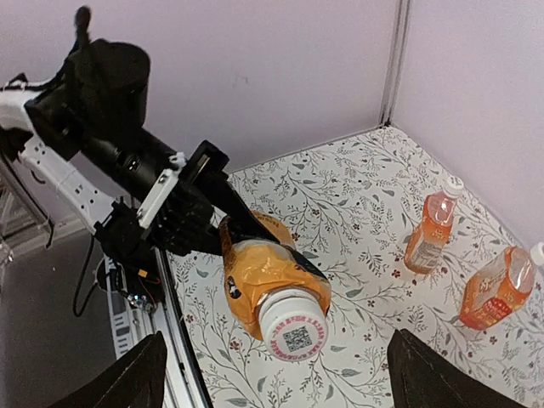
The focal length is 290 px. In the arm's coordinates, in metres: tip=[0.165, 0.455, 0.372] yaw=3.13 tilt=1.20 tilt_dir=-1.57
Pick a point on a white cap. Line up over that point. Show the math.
White cap: at (291, 318)
Going straight down, the gripper lands at: (280, 365)
Offset right in the picture: about 0.006 m
Offset up in the picture: about 0.017 m
Picture right, in the arm's axes = (cos(yaw), sin(yaw)) = (cos(3.13), sin(3.13)) = (-1.000, 0.012)
Picture up, in the arm's axes = (-sin(yaw), cos(yaw)) = (-0.012, -1.000)
Move = offset right * picture right + offset up * picture up = 0.006 * (-1.000, 0.012) + 0.017 * (-0.012, -1.000) = (-0.006, -0.017) m
Goal = tip + move = (0.165, 0.455) + (-0.006, -0.017) = (0.159, 0.438) m
Length of the move = sqrt((-0.006)^2 + (-0.017)^2) = 0.018 m
Lined up to begin with (within 0.02 m)? 0.018 < 0.02, so yes
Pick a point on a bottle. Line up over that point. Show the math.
Bottle: at (429, 237)
Going straight down, the gripper lands at: (280, 365)
Offset right in the picture: about 0.225 m
Offset up in the picture: about 0.204 m
Picture right, in the arm's axes = (cos(yaw), sin(yaw)) = (cos(3.13), sin(3.13)) = (-1.000, 0.012)
Picture up, in the arm's axes = (-sin(yaw), cos(yaw)) = (-0.012, -1.000)
Move = offset right * picture right + offset up * picture up = 0.225 * (-1.000, 0.012) + 0.204 * (-0.012, -1.000) = (-0.227, -0.201) m
Goal = tip + move = (0.165, 0.455) + (-0.227, -0.201) = (-0.062, 0.254) m
Length of the move = sqrt((-0.227)^2 + (-0.201)^2) = 0.303 m
Lined up to begin with (within 0.02 m)? 0.303 >= 0.02, so no
